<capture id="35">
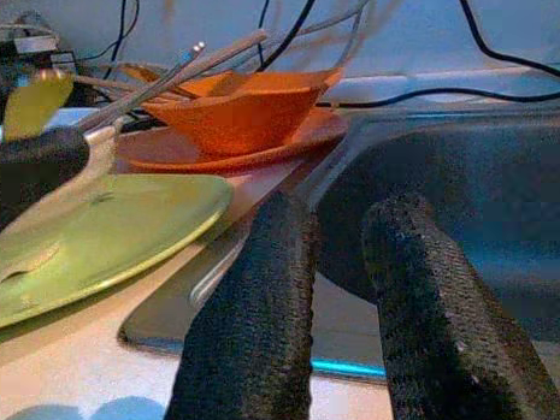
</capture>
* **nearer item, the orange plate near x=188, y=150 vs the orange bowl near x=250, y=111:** orange bowl
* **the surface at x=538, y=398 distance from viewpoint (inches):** 2.3
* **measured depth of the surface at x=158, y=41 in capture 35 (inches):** 24.9
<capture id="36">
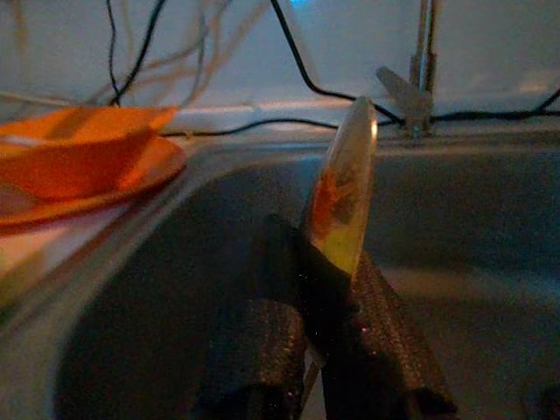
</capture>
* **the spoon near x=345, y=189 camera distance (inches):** 2.7
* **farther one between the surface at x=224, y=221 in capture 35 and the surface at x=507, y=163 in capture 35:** surface at x=507, y=163 in capture 35
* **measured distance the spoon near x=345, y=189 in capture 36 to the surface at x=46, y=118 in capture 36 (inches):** 16.6
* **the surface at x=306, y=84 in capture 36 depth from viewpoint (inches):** 16.3
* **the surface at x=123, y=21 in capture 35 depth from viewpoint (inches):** 25.3
